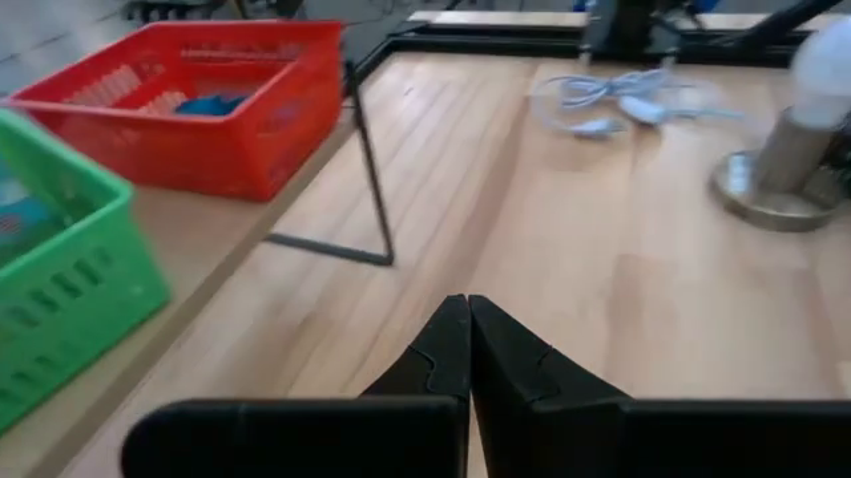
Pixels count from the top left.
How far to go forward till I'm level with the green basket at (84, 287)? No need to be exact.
4 centimeters
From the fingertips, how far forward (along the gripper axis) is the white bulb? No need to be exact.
23 centimeters
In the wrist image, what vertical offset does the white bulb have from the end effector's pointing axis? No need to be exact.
up 8 centimeters
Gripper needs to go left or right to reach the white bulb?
right
